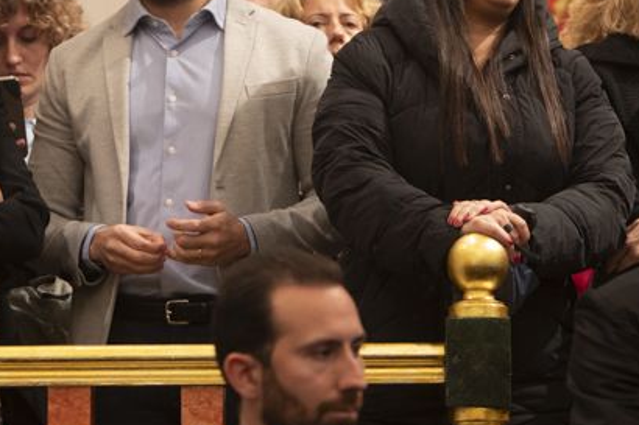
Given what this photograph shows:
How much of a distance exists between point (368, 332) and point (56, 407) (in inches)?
41.3

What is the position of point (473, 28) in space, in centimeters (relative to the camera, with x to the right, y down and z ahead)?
(32, -39, 977)

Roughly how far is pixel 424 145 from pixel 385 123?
0.33 ft

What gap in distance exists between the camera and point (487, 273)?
8.34 metres

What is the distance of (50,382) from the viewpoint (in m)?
8.40

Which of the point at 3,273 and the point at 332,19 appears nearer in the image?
the point at 3,273

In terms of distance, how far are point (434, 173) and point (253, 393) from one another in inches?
61.9

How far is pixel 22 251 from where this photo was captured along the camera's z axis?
9096 mm

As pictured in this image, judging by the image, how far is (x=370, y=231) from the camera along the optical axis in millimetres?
9030

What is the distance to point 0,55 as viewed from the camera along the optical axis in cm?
1187

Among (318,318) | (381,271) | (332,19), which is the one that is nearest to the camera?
(318,318)

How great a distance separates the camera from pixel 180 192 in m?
9.96

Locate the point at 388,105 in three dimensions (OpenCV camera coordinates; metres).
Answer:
(0.14, -0.22, 9.47)

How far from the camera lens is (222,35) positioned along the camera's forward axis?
10230 millimetres

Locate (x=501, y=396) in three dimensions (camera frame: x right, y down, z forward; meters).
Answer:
(0.32, 0.33, 8.31)

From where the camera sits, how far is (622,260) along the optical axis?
372 inches

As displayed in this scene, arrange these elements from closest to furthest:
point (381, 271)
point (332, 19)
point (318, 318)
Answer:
point (318, 318) < point (381, 271) < point (332, 19)

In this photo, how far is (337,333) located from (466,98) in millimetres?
1719

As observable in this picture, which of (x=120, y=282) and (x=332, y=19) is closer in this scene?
(x=120, y=282)

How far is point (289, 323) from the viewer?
25.6 ft

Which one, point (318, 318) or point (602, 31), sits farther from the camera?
point (602, 31)

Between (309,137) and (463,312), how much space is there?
1.82 meters

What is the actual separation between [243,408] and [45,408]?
54.4 inches
